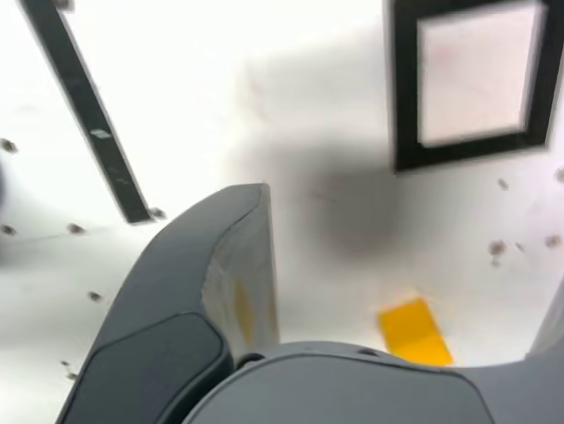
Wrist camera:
The point at (421, 272) appears at a camera distance of 308 millimetres.
The point at (150, 328) appears at a camera distance of 72 millimetres.
The point at (49, 274) appears at a camera distance of 301 millimetres.
